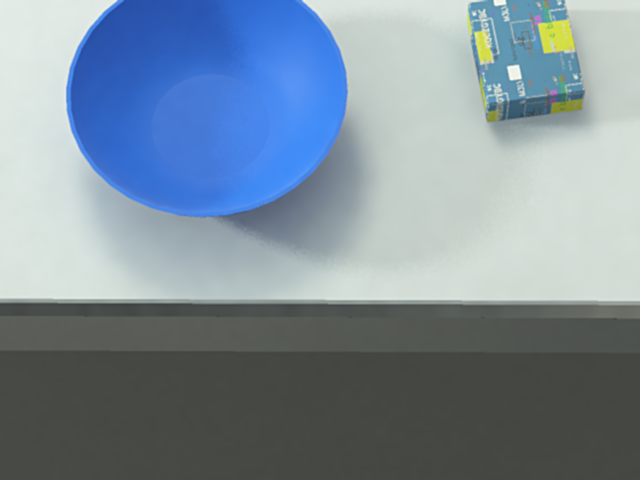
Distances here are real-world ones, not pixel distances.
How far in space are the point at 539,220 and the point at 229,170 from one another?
0.689 feet

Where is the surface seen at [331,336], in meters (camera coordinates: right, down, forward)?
(0.006, 0.051, 1.321)

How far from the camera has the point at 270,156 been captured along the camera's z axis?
167.1 cm

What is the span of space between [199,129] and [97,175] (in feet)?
0.248

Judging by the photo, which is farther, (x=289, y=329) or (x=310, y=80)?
(x=310, y=80)

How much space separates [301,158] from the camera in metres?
1.650

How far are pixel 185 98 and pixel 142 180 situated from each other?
75mm

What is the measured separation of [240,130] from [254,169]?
0.032 metres

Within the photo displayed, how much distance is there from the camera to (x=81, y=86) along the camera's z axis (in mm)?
1654

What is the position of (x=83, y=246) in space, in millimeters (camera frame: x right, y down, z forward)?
(-157, 4, 1649)

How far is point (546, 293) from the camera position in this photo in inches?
64.17

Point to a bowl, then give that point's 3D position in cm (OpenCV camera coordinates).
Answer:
(206,101), at (-7.7, -9.4, 169.1)

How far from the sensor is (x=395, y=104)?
1.693 m

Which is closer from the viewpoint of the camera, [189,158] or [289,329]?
[289,329]

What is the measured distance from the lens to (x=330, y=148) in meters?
1.619

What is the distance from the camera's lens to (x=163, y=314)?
1649 millimetres

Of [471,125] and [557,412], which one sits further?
[471,125]

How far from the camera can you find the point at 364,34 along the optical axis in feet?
5.634
